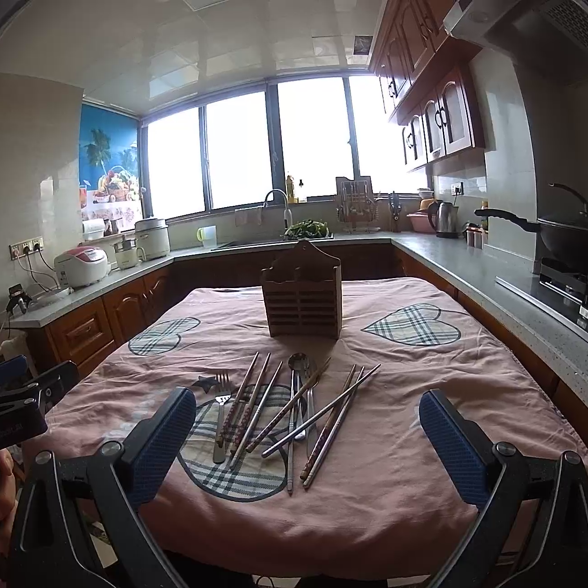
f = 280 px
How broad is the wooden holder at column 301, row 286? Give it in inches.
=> 6.0 in, roughly.
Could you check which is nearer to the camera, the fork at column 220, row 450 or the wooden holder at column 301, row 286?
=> The fork is the nearer one.
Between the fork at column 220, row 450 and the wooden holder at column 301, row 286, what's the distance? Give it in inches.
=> ~12.8 in
